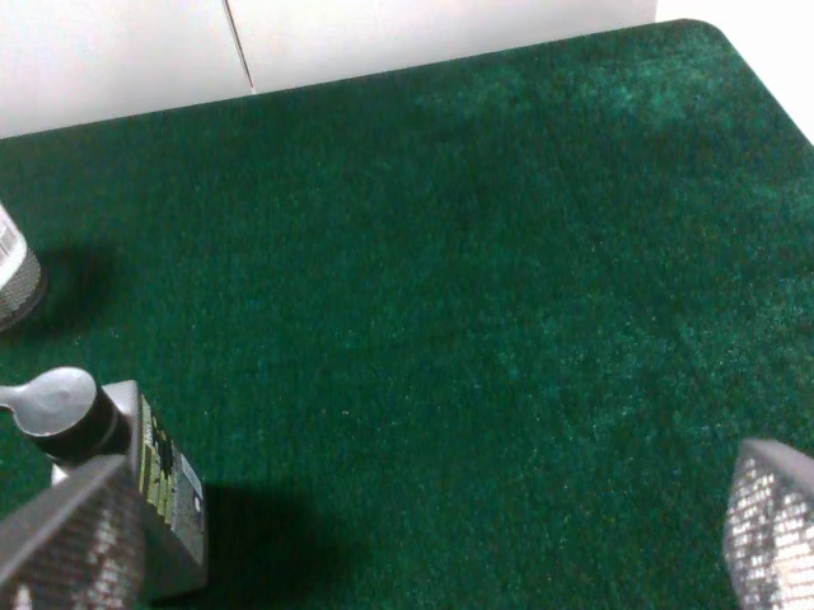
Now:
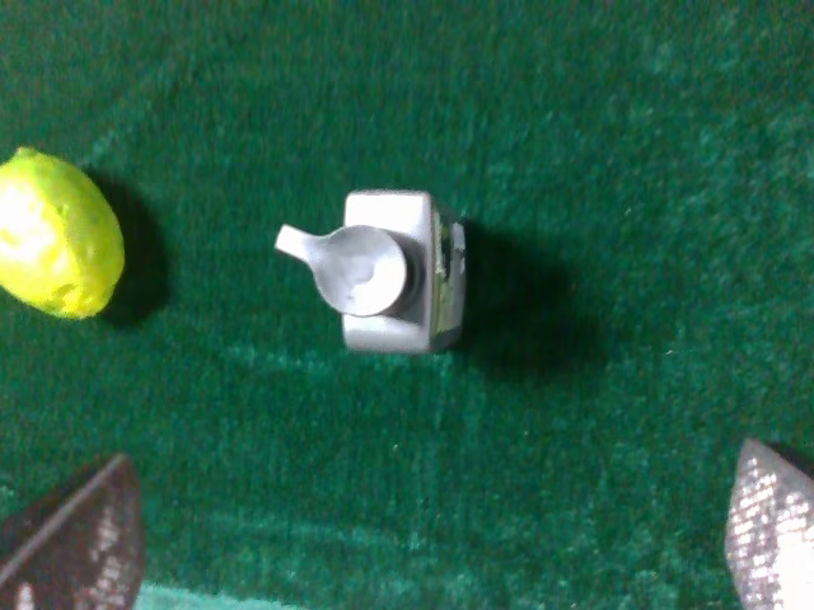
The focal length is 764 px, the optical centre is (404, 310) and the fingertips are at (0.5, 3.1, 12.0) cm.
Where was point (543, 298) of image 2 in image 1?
[283, 531]
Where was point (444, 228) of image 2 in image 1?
[160, 428]
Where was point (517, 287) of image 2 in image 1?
[257, 530]
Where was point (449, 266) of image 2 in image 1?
[169, 467]
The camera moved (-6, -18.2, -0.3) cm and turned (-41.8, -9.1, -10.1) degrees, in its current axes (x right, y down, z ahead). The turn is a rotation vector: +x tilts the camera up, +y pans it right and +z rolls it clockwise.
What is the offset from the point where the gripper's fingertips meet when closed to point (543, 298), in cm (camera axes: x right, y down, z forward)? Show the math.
Same point in image 1: (283, 531)
Lens distortion: small
Corrected for the turn = (283, 531) rotated by (41.8, 9.1, 10.1) degrees = (421, -70)
Shift in y = -70 − 298 = -368 px
Pixels from centre = -70 − 310 = -380 px
Depth = (focal length × move down − pixels from centre × move ahead) ÷ shift = (764 × (-18.2) − (-380) × (-0.3)) ÷ (-368) = (-13904.8 − 114) ÷ (-368) = -14018.8 ÷ (-368) = 38.1 cm
Right of the camera = (x − centre x) × depth ÷ focal length = (543 − 404) × 38.1 ÷ 764 = 6.9 cm
Down from the camera = (y − centre y) × depth ÷ focal length = (298 − 310) × 38.1 ÷ 764 = -0.6 cm
From the fingertips = (right, down, depth) − fingertips = (6.9, -0.6, 38.1) − (0.5, 3.1, 12.0) = (6.4, -3.7, 26.1) cm
If I closed now, would that point be between the fingertips? no
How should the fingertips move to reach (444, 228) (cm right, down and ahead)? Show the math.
Same point in image 1: (160, 428)
Lens distortion: small
Corrected for the turn = (160, 428) rotated by (41.8, 9.1, 10.1) degrees = (296, -222)
Shift in y = -222 − 228 = -450 px
Pixels from centre = -222 − 310 = -532 px
Depth = (focal length × move down − pixels from centre × move ahead) ÷ shift = (764 × (-18.2) − (-532) × (-0.3)) ÷ (-450) = (-13904.8 − 159.6) ÷ (-450) = -14064.4 ÷ (-450) = 31.3 cm
Right of the camera = (x − centre x) × depth ÷ focal length = (444 − 404) × 31.3 ÷ 764 = 1.6 cm
Down from the camera = (y − centre y) × depth ÷ focal length = (228 − 310) × 31.3 ÷ 764 = -3.4 cm
From the fingertips = (right, down, depth) − fingertips = (1.6, -3.4, 31.3) − (0.5, 3.1, 12.0) = (1.1, -6.5, 19.3) cm
If I closed now, would that point be between the fingertips? no
